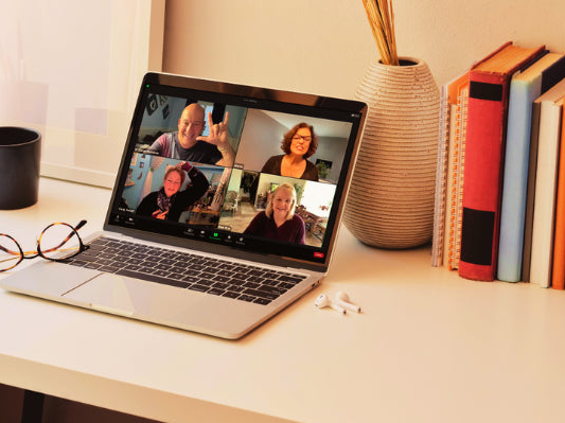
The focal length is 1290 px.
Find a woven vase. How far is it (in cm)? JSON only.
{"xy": [394, 157], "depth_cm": 147.2}
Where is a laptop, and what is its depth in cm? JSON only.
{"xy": [213, 207], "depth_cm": 149.9}
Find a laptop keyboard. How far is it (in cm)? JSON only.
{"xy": [184, 270], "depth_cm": 142.7}
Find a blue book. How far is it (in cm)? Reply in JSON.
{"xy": [522, 156], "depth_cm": 140.9}
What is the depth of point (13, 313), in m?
1.325
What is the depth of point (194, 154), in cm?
151.7
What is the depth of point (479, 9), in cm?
153.0
